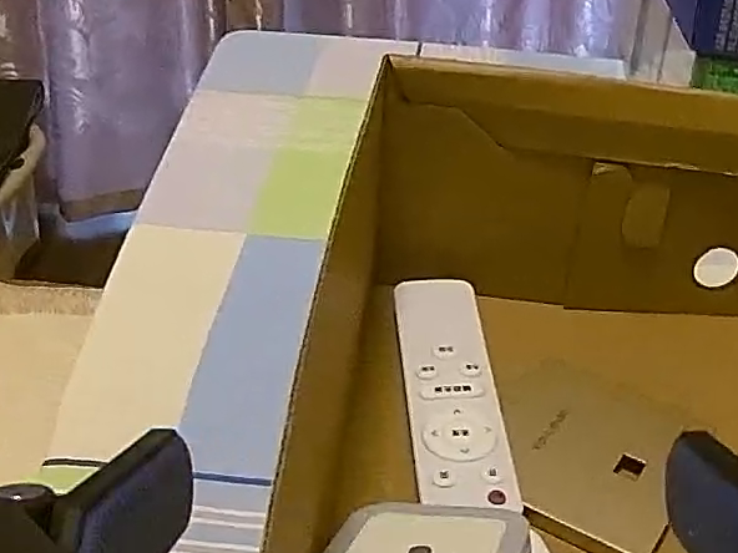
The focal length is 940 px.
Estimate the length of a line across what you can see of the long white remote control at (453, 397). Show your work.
Actual size ≈ 3.9 cm
Opposite edges: (407, 404), (495, 391)
Size in the image = √((495 − 407)² + (404 − 391)²) = 89 px
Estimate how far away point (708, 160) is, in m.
0.425
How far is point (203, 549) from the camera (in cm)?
33.6
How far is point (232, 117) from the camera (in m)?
0.618
